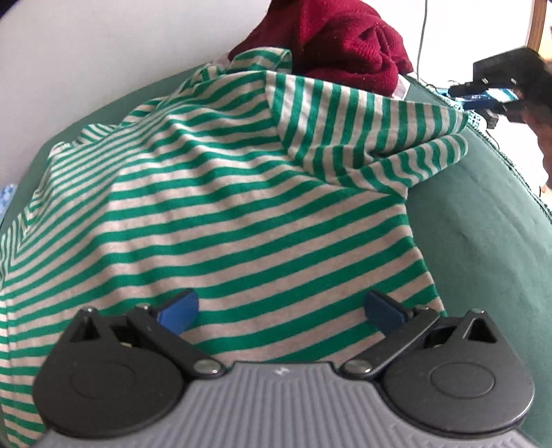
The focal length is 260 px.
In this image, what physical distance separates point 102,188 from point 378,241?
236 mm

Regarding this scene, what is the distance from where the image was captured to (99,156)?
0.23 meters

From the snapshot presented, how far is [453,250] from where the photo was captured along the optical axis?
6.09 inches

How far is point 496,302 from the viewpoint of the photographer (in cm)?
12.7

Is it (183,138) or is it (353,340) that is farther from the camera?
(183,138)

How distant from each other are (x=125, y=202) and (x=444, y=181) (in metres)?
0.27

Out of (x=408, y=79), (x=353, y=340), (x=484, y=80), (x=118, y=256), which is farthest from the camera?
(x=408, y=79)

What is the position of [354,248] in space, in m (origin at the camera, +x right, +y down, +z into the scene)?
(0.045, 0.015, 0.165)

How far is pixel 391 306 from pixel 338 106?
0.650 ft

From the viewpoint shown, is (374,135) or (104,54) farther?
(104,54)

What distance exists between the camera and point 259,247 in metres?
0.17

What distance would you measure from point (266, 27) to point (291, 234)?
30.4 centimetres

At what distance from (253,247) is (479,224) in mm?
177

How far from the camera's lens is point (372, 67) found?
251mm

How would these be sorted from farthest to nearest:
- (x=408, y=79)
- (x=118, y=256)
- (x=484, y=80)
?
(x=408, y=79) → (x=484, y=80) → (x=118, y=256)

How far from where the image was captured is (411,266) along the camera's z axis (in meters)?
0.15

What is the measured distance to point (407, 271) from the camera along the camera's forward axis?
15.1 cm

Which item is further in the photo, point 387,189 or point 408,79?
point 408,79

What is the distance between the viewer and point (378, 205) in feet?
0.60

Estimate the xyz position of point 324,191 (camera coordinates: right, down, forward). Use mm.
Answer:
(29, -27, 194)

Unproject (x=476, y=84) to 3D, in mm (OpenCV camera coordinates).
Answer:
(246, -183, 226)

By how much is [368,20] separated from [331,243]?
30.7 centimetres

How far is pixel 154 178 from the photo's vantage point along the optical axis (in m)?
0.20
